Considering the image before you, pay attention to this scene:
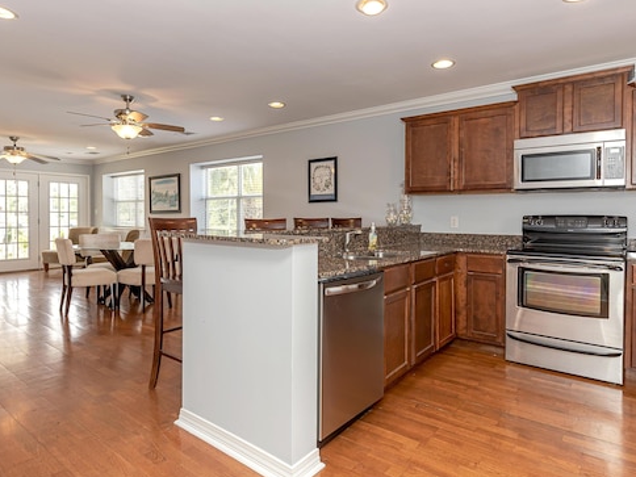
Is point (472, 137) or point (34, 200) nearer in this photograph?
point (472, 137)

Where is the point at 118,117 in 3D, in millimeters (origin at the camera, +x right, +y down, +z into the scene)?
(-1957, -1191, 4225)

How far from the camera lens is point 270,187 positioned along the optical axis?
5950mm

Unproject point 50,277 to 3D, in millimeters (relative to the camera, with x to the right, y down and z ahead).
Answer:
(-4765, 705, 7692)

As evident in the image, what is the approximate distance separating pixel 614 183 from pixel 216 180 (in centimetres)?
558

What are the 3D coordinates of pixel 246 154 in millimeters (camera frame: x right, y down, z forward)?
(-1045, -1234, 6232)

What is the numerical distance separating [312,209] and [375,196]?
3.34 feet

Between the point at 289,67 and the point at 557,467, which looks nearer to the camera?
the point at 557,467

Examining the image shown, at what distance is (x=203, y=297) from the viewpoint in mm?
2255

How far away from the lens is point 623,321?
285 cm

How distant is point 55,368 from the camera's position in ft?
10.4

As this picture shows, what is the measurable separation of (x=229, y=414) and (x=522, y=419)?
1.64 meters

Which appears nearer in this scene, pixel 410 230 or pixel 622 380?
pixel 622 380

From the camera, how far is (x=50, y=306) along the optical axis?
17.3 ft

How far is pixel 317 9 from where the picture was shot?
249cm

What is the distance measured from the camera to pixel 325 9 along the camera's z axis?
8.17ft

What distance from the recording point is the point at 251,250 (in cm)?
198

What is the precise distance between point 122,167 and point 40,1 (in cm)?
656

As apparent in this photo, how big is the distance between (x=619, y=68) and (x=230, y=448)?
3628 mm

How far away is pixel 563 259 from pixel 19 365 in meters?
4.11

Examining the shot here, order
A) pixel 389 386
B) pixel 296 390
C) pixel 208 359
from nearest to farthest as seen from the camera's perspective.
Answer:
pixel 296 390 < pixel 208 359 < pixel 389 386

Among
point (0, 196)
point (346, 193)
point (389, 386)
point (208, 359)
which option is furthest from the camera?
point (0, 196)

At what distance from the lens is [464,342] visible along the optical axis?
12.4 feet
